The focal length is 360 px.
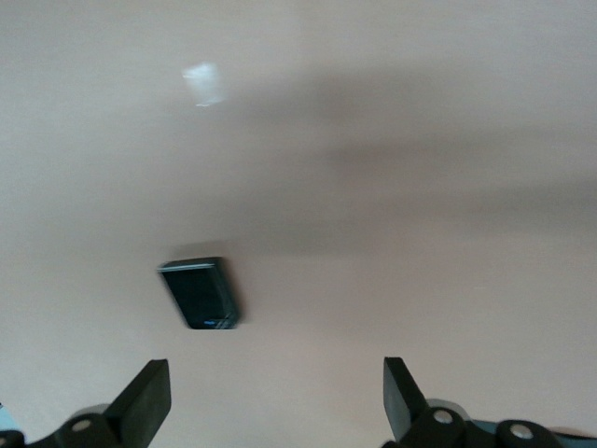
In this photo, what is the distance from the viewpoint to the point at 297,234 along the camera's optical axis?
1.082ft

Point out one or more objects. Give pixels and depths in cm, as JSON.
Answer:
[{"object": "small squarish black phone", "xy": [200, 294], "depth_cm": 38.8}]

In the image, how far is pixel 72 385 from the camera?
60.5cm

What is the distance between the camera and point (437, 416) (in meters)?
0.103

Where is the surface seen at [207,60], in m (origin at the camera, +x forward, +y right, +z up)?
(0.284, -0.074, 0.133)

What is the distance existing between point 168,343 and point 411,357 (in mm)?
304

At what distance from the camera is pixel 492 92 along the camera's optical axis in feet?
0.764

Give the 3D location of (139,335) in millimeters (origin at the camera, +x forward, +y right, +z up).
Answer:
(479, -216, -143)

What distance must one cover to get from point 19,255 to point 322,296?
42.5 centimetres

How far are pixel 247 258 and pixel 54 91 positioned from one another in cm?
24.5

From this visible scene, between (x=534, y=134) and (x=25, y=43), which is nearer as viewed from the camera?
(x=534, y=134)

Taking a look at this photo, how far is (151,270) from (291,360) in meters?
0.190

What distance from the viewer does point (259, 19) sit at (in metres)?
0.258

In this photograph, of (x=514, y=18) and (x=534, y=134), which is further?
(x=534, y=134)

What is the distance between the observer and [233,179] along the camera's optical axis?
1.069 ft

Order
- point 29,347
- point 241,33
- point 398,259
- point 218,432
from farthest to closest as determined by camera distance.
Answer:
point 29,347
point 218,432
point 398,259
point 241,33

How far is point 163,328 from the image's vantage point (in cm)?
45.6

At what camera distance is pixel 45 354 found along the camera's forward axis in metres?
0.585
